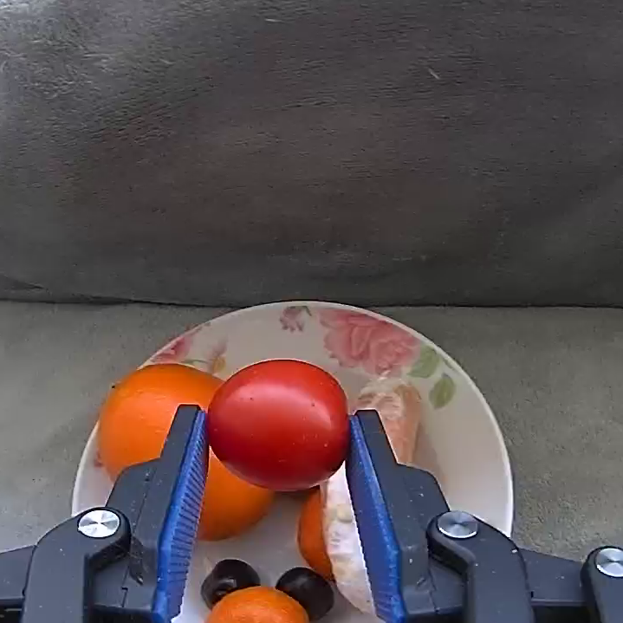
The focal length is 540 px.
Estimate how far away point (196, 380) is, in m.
0.197
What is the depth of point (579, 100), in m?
0.152
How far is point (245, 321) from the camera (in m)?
0.247
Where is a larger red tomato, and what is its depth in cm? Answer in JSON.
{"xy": [279, 425], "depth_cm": 11.0}
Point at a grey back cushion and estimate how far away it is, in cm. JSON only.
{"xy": [354, 106], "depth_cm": 17.8}
